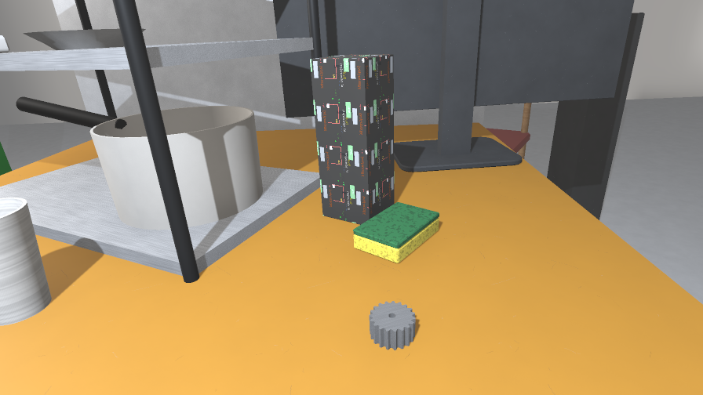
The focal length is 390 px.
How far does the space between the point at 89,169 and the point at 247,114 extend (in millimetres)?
370

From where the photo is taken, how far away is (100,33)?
0.530 m

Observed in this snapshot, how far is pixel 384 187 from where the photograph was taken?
0.508 m

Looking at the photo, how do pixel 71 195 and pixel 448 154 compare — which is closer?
pixel 71 195

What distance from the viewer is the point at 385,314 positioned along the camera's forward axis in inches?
12.28

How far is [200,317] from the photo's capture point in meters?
0.348

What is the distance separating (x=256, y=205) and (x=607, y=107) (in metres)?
1.424

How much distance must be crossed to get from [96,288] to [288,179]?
30.2 cm

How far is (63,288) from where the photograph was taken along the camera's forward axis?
1.312 ft

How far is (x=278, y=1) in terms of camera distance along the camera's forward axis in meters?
0.629

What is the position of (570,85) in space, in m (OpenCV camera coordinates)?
(0.399, -0.206, 0.715)

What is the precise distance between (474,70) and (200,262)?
53.1 centimetres

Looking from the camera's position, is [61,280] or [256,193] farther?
[256,193]

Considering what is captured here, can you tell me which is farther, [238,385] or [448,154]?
[448,154]

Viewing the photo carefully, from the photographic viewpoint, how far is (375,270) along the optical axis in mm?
402

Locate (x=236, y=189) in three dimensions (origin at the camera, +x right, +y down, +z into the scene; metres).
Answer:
(-0.147, -0.011, 0.501)

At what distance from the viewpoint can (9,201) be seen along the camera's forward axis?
0.362 m

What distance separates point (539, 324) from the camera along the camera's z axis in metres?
0.320

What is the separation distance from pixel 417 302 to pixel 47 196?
59.1cm

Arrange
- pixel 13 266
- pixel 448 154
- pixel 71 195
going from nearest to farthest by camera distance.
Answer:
1. pixel 13 266
2. pixel 71 195
3. pixel 448 154

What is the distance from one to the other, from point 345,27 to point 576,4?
393 mm

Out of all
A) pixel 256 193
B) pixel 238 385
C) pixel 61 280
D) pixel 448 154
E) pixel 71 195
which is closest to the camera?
pixel 238 385

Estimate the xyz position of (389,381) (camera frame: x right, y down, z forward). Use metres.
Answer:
(0.027, 0.129, 0.275)
